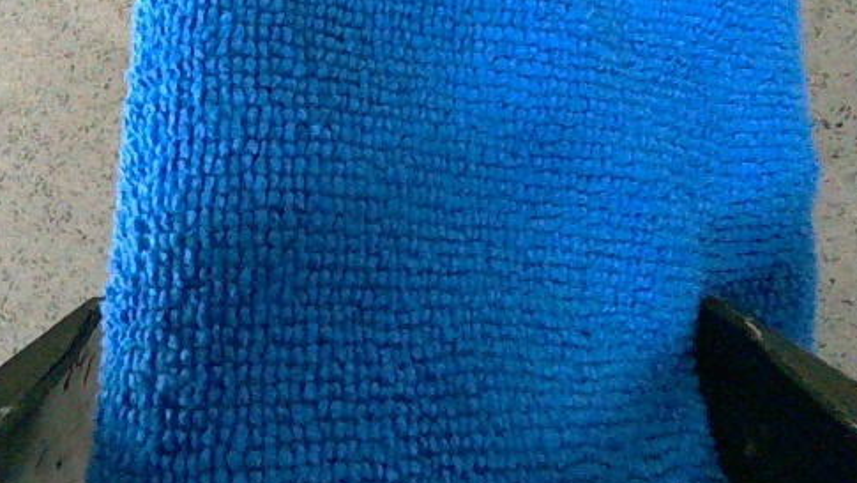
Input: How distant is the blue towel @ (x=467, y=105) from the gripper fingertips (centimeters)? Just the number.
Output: 3.4
